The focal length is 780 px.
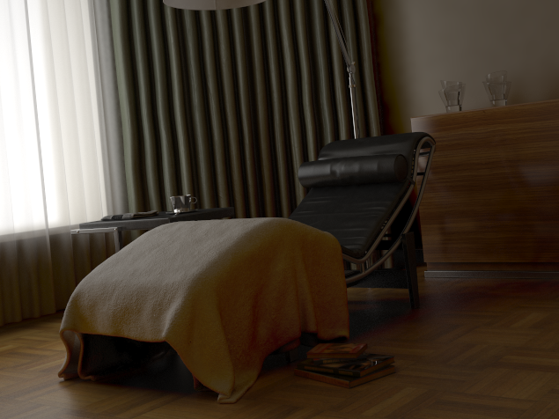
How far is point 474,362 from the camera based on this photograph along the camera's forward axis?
254cm

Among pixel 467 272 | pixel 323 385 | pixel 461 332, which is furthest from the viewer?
pixel 467 272

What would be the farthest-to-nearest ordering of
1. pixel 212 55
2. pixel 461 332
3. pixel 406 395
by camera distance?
pixel 212 55 > pixel 461 332 > pixel 406 395

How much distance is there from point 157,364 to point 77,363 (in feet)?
0.94

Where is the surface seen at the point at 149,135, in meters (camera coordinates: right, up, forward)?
(-0.75, 0.43, 4.52)

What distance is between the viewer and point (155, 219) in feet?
11.2

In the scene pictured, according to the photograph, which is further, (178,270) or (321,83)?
(321,83)

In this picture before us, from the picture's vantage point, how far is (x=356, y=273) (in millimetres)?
3689

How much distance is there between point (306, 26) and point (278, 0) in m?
0.23

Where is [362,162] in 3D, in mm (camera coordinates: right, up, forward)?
(385, 219, 3600)

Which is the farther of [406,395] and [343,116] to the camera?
[343,116]

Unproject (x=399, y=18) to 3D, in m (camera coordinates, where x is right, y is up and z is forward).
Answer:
(0.74, 1.18, 4.73)

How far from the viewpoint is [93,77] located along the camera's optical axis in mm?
4495

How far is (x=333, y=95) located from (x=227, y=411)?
2747 mm

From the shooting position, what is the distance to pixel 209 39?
4530 millimetres

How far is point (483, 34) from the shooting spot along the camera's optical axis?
14.4ft

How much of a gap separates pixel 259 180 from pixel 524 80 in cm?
166

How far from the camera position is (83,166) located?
4416 mm

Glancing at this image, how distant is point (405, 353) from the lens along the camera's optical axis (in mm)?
2745

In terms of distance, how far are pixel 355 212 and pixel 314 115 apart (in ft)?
4.35

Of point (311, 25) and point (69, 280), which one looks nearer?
point (69, 280)

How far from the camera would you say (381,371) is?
249cm

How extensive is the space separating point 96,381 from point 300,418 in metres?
0.96
